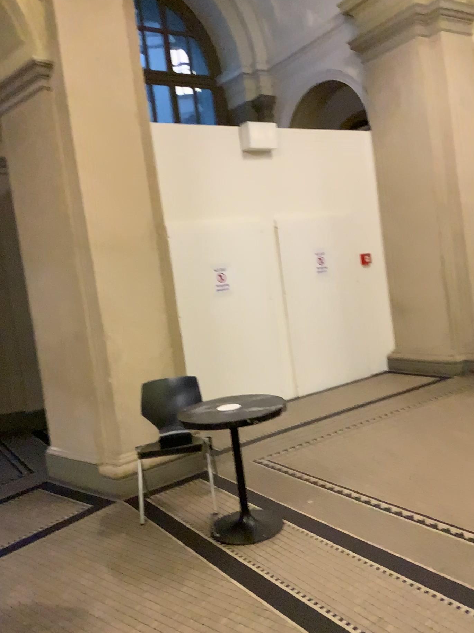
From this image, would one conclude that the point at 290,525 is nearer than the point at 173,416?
Yes

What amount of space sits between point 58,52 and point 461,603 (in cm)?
413

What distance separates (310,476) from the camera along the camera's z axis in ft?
13.0

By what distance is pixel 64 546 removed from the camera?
3345 mm

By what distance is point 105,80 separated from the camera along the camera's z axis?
13.5ft

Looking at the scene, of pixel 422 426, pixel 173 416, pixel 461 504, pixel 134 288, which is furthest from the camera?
pixel 422 426

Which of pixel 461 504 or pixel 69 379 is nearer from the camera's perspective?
pixel 461 504

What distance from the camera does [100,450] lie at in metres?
4.23

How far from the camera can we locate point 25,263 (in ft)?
14.9

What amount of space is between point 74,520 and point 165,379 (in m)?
1.13

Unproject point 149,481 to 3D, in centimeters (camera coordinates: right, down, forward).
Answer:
(-65, 122, 414)

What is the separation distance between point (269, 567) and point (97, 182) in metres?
2.86

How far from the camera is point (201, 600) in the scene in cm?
262

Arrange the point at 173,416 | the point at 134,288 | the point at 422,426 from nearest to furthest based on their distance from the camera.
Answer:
1. the point at 173,416
2. the point at 134,288
3. the point at 422,426

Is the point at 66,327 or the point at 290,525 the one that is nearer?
the point at 290,525

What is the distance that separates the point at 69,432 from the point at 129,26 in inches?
127

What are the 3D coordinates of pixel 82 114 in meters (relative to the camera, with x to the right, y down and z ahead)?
(-1.13, -1.47, 4.00)

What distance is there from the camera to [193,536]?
10.8ft

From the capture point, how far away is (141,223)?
4.24m

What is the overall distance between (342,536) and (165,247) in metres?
2.59

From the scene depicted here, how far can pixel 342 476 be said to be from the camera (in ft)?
12.8

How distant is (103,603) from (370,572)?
130cm

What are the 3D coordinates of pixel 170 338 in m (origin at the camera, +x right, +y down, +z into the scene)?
(-0.53, 0.17, 4.40)
